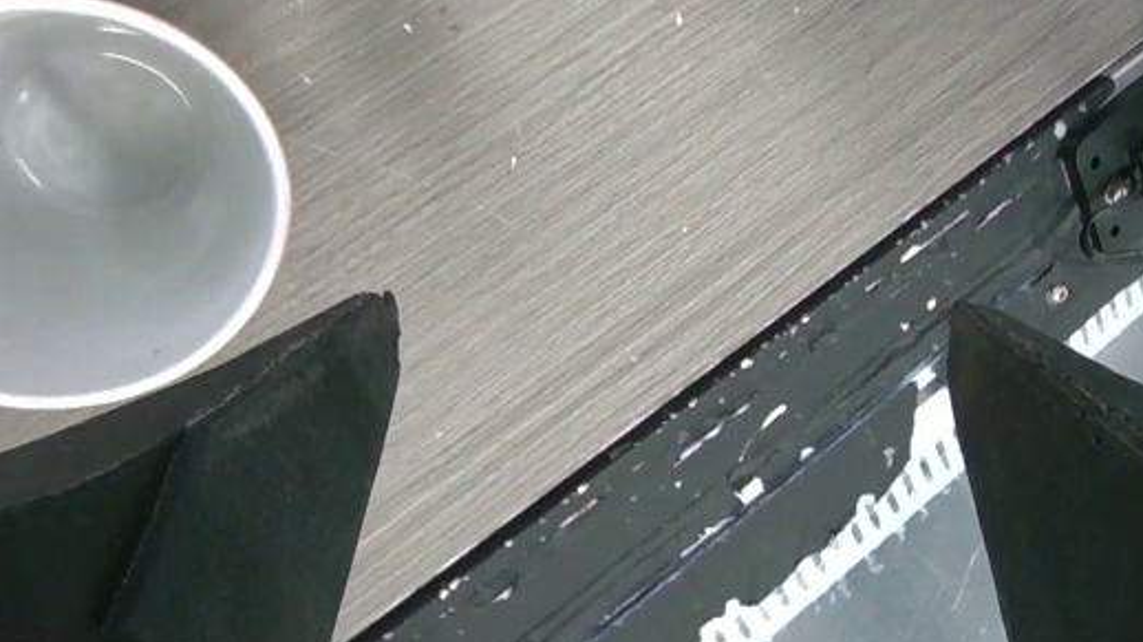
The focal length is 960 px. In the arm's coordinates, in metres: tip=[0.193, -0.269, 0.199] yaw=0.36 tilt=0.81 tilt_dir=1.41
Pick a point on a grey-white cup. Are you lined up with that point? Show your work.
Grey-white cup: pixel (38, 197)
Where the gripper would land if lowered vertically: (414, 158)
Error right in the image ≈ -0.104 m
Error up in the image ≈ -0.003 m
Image right, in the arm's axes = (cos(yaw), sin(yaw)) = (cos(0.36), sin(0.36)) = (0.936, 0.352)
Image up, in the arm's axes = (-sin(yaw), cos(yaw)) = (-0.352, 0.936)
Move = error right × image right + error up × image up = -0.104 × (0.936, 0.352) + (-0.003) × (-0.352, 0.936) = (-0.096, -0.039) m
New position = tip + move = (0.193, -0.269) + (-0.096, -0.039) = (0.097, -0.308) m
Length of the move = √((-0.096)² + (-0.039)²) = 0.104 m
Lined up (within 0.02 m)? 0.104 ≥ 0.02, so no
